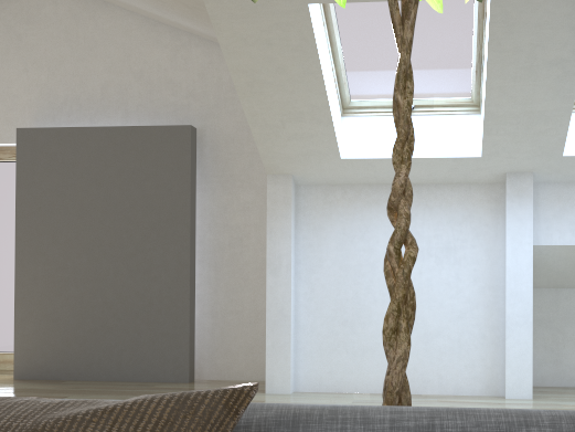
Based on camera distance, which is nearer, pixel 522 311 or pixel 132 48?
pixel 522 311

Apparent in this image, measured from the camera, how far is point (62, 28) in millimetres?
9216

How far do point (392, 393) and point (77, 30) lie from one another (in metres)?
8.15

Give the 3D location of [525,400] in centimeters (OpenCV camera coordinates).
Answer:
(178, 138, 721)

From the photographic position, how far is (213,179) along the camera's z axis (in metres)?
8.88

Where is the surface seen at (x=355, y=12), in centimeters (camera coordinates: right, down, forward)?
(45, -132, 646)

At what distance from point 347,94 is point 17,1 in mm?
3730

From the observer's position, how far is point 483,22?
640 centimetres

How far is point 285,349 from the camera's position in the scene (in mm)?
7628

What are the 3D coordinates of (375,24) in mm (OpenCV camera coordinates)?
(587, -1261, 6561)

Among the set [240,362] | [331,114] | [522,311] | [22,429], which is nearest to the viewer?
[22,429]

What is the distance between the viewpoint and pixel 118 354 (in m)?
8.58

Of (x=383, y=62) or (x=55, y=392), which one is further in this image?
(x=55, y=392)

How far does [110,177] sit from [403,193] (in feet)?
23.9

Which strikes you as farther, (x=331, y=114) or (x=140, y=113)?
(x=140, y=113)

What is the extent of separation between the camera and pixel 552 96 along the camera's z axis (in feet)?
21.2

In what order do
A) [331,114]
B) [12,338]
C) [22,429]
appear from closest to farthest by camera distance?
[22,429] < [331,114] < [12,338]

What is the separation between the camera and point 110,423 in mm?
1046

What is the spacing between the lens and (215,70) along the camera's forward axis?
894 centimetres

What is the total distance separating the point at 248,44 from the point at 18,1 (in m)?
3.95

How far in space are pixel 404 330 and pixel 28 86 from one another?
26.9 ft

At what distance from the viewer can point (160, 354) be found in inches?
335

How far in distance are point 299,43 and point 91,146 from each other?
3.20 metres
